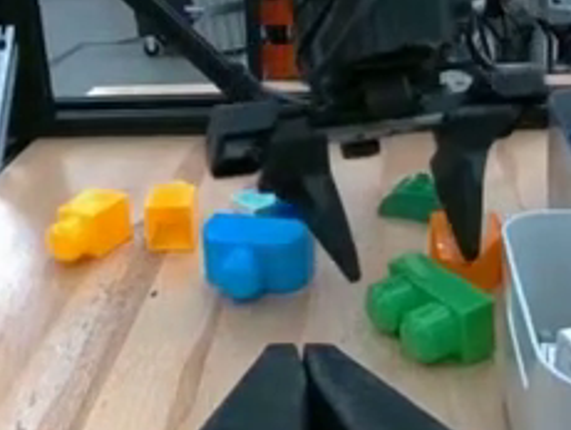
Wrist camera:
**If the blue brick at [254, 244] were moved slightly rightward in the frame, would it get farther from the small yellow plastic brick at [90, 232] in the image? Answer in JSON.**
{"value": "yes"}

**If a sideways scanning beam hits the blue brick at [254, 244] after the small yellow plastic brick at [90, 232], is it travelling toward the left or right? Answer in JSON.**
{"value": "right"}

